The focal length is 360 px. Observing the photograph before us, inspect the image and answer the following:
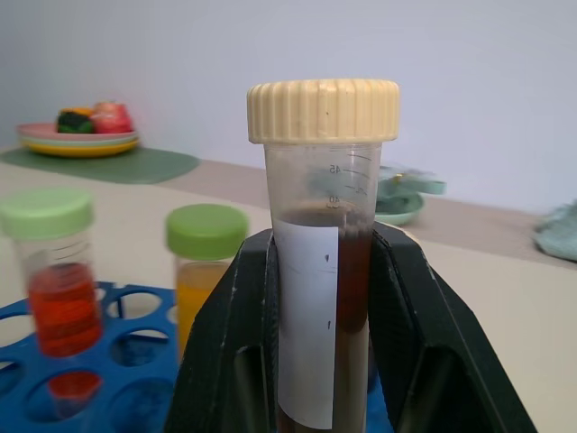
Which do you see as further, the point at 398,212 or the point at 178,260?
the point at 398,212

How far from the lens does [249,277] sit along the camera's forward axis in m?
0.071

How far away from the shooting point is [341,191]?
75mm

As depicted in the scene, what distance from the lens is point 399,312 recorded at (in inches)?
2.49

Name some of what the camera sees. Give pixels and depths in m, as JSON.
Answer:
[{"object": "brown tube", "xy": [317, 271], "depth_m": 0.078}]

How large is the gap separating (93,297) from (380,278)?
145 millimetres

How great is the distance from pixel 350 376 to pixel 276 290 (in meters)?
0.029

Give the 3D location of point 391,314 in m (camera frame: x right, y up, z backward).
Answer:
(0.021, -0.019, -0.067)

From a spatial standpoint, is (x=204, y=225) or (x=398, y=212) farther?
(x=398, y=212)

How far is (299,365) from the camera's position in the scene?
0.086 meters

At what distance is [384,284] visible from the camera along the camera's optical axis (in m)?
0.073

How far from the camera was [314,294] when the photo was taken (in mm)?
80

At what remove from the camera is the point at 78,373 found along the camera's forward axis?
6.23 inches

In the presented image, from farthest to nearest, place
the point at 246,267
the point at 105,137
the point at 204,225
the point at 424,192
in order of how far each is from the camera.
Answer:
the point at 105,137 > the point at 424,192 > the point at 204,225 > the point at 246,267

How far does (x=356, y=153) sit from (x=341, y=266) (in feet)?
0.080

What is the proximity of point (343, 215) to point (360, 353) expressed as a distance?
36mm

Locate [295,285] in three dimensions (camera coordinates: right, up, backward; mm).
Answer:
(3, -16, -81)

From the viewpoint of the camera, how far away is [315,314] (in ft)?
0.265
